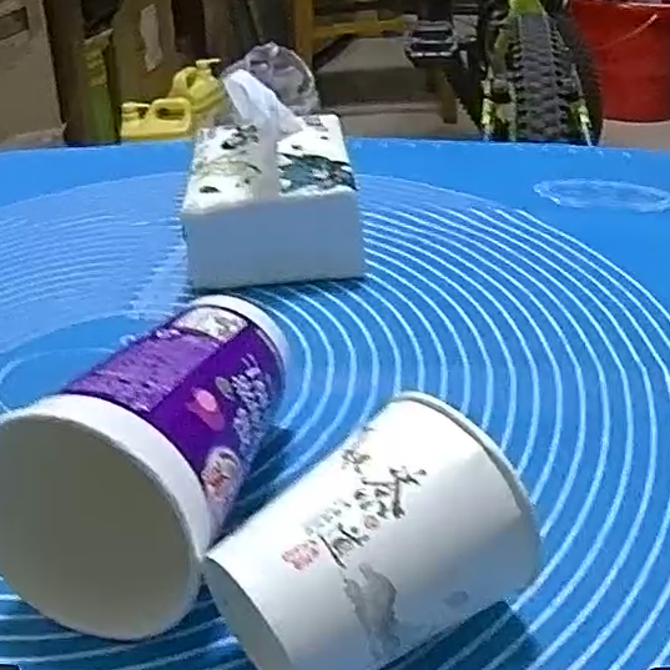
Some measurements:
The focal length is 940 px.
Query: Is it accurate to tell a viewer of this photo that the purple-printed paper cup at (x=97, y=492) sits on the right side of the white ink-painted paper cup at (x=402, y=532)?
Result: no
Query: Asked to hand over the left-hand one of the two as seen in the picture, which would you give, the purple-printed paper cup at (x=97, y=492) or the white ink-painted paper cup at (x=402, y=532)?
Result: the purple-printed paper cup
